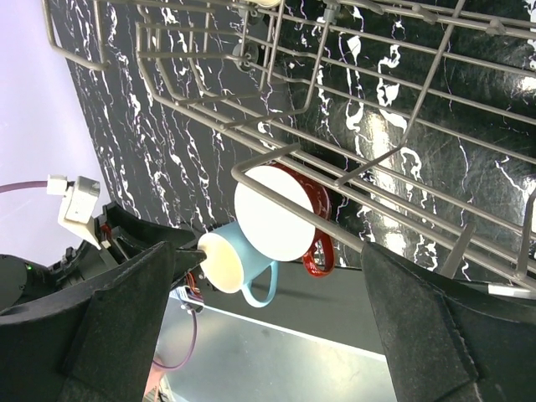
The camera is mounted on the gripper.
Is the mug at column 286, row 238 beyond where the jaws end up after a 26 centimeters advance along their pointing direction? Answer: No
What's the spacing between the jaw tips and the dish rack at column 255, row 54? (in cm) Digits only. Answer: 32.3
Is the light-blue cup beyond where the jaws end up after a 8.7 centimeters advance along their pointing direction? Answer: Yes
